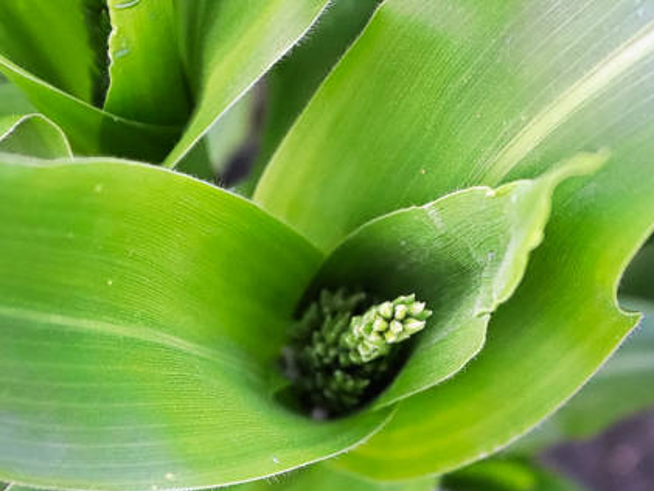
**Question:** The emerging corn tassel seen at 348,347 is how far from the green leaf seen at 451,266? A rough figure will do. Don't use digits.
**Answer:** four centimetres

